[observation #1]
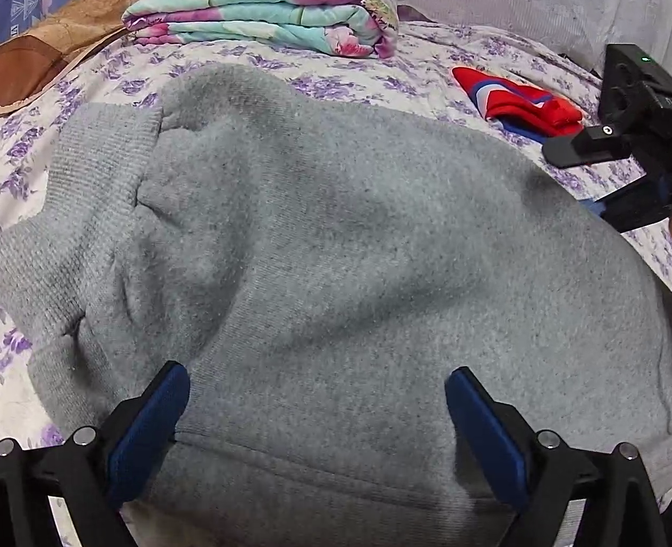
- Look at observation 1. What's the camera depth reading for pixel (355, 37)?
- 36.8 cm.
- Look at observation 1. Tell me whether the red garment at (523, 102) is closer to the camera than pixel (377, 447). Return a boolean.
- False
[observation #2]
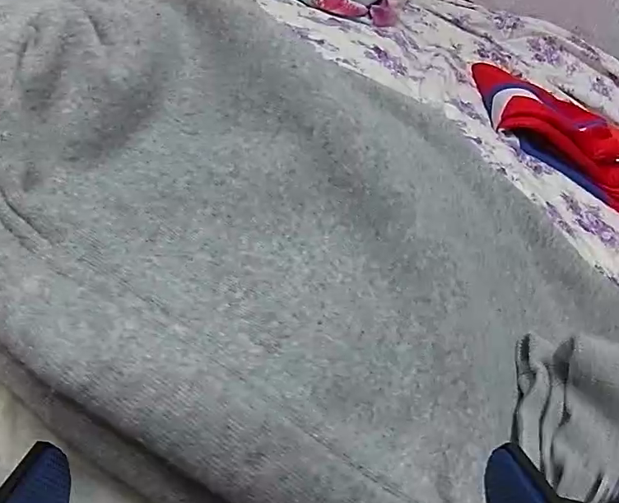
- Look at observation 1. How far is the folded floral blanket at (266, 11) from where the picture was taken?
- 35.4 cm.
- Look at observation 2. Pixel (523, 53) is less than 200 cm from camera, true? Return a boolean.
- True
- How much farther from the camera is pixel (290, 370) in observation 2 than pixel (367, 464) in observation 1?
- 3.6 cm.
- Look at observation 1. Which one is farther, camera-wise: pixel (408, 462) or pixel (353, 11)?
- Pixel (353, 11).
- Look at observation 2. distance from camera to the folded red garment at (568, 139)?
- 46.3 cm.
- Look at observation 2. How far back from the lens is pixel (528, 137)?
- 46.6 cm.
